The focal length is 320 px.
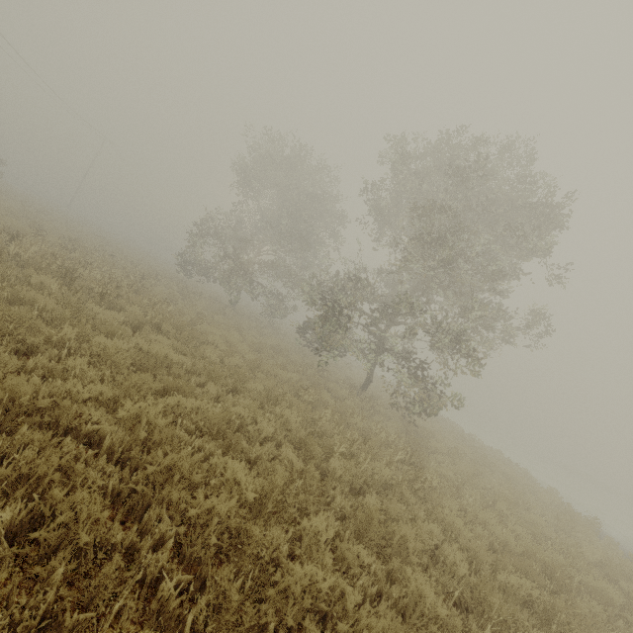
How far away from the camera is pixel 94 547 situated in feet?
9.48

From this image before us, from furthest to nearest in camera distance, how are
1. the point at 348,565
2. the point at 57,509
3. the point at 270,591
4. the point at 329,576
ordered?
the point at 348,565, the point at 329,576, the point at 270,591, the point at 57,509

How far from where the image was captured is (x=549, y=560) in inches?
258

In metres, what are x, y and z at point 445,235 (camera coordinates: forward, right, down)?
(11.14, 4.54, -2.84)

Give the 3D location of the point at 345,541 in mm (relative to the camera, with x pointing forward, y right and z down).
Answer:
(4219, 389, 2999)

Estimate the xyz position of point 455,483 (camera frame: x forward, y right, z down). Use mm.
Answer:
(9812, 4308, 5167)

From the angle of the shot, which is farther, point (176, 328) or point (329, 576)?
point (176, 328)

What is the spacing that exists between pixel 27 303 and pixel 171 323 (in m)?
3.96

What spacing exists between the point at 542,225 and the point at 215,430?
14220 millimetres

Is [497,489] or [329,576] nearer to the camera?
[329,576]

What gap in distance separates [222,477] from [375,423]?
7269 millimetres

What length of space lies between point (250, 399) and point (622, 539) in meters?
22.1

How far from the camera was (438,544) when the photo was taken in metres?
5.80

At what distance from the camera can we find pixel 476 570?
5.40m

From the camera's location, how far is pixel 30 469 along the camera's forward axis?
10.5 ft

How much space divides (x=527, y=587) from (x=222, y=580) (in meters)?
5.22

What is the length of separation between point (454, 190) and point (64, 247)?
53.8 ft

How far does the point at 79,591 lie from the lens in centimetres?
239

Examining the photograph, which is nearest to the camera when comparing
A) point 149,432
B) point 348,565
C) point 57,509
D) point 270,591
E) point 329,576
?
point 57,509

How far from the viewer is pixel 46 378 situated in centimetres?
491

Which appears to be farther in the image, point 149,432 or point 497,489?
point 497,489

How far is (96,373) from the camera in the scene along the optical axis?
554 centimetres

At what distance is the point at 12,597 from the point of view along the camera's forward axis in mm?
2158
